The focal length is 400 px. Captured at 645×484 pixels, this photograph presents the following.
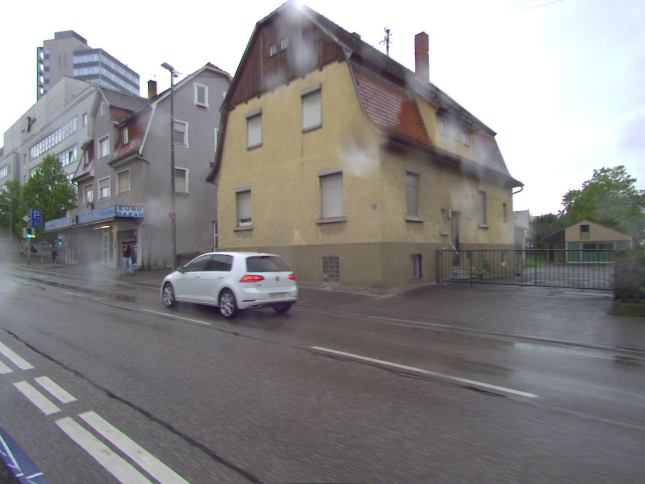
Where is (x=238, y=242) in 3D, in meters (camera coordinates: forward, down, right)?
(16.89, 0.01, -3.51)

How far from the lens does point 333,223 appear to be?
13207 mm

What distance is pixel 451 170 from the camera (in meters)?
15.7

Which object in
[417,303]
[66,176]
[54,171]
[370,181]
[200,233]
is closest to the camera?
[417,303]

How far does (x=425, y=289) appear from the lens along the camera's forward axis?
1305 cm

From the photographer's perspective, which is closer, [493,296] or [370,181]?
[493,296]

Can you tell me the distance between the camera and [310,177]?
1400 centimetres

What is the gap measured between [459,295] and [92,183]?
92.4 feet

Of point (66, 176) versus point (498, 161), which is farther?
point (66, 176)

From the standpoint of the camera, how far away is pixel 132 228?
23.9 meters

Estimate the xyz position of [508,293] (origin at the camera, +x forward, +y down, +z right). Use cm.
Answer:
(1198, 147, 552)

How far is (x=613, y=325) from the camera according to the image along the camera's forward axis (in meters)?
7.67

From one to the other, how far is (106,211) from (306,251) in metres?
19.8

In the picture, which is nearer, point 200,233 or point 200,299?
point 200,299

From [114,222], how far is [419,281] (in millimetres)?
17509

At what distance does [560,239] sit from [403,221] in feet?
171

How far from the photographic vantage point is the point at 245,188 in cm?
1658

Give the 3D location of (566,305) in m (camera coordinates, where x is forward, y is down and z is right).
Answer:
(9.57, 1.47, 5.80)

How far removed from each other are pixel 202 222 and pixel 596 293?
71.5 feet

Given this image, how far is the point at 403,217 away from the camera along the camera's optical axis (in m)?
13.0

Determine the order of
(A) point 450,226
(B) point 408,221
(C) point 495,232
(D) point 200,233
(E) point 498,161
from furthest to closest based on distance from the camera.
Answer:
(D) point 200,233 > (E) point 498,161 > (C) point 495,232 > (A) point 450,226 > (B) point 408,221

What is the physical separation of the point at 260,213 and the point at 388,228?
5.85m

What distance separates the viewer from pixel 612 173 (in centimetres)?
6362
